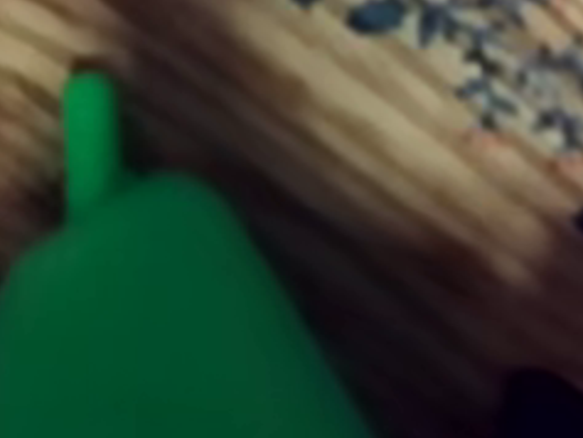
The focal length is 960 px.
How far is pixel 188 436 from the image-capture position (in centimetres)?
9.4

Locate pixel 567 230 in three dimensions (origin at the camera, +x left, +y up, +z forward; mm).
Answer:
(-37, -2, 125)

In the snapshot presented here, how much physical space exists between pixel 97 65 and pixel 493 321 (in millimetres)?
65

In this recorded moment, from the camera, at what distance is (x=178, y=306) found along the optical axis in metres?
0.102

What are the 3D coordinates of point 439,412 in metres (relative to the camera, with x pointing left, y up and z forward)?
(-0.022, -0.028, 0.138)

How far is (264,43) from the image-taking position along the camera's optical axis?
0.122 metres

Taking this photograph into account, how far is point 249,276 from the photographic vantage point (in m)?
0.109

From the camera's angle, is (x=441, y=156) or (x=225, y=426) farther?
(x=441, y=156)

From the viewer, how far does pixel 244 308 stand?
105 millimetres

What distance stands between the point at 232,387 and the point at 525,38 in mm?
57

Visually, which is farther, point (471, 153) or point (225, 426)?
point (471, 153)

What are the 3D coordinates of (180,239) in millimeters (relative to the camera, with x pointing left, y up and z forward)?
(13, -2, 108)

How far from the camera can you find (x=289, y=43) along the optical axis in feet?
0.398

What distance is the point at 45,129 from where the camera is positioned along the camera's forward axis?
0.433 ft

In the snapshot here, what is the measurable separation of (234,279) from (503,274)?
0.135 feet

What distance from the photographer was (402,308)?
133 millimetres

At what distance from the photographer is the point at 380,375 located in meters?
0.137

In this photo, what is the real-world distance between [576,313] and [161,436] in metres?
0.063

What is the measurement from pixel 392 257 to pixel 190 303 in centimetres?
3.7

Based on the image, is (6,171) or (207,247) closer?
(207,247)
